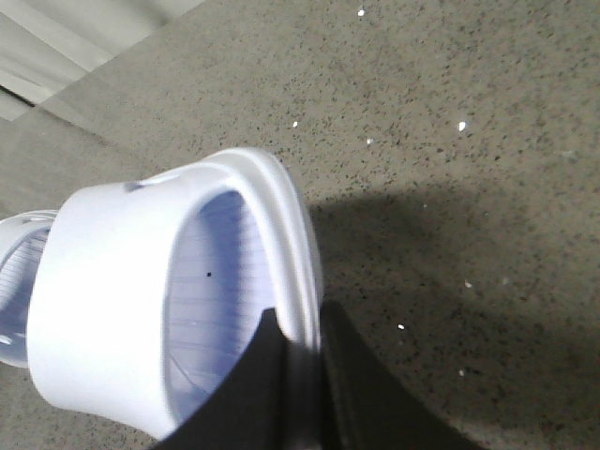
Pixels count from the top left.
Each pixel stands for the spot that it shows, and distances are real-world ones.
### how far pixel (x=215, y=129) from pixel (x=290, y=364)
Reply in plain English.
About 0.346 meters, straight-line.

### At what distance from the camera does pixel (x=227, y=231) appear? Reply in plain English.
That's 0.145 meters.

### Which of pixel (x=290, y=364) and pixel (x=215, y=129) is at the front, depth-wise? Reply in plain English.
pixel (x=290, y=364)

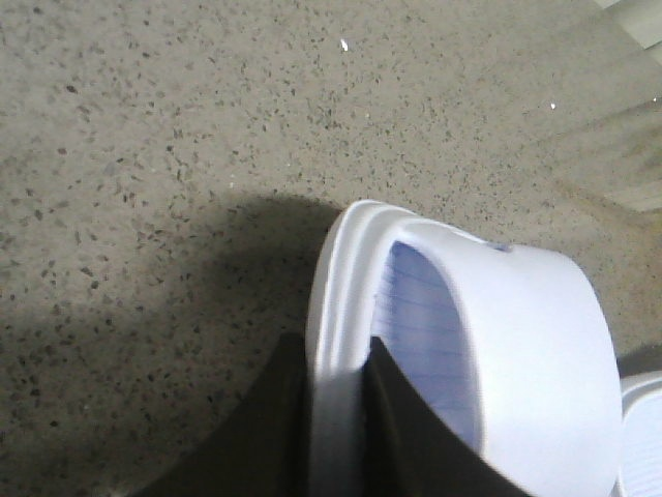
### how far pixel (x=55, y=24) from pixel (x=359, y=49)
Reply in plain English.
About 0.136 meters, straight-line.

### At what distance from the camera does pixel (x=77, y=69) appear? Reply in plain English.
That's 0.150 meters.

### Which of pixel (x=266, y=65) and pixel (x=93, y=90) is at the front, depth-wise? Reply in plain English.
pixel (x=93, y=90)

